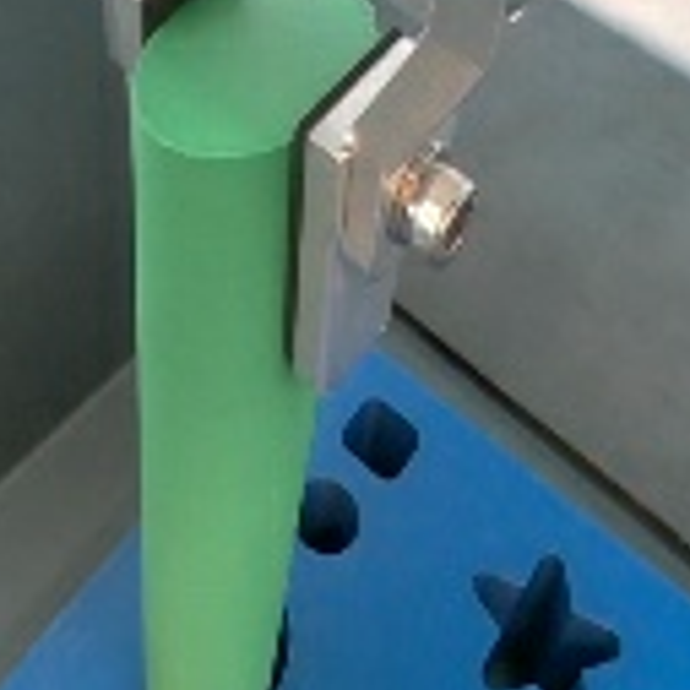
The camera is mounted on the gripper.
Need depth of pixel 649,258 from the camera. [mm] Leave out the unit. 357
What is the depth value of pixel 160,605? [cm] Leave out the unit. 17.0
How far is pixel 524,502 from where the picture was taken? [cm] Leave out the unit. 29.2
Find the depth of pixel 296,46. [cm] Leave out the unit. 12.1
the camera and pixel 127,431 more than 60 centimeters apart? nope
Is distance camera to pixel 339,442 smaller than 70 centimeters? yep
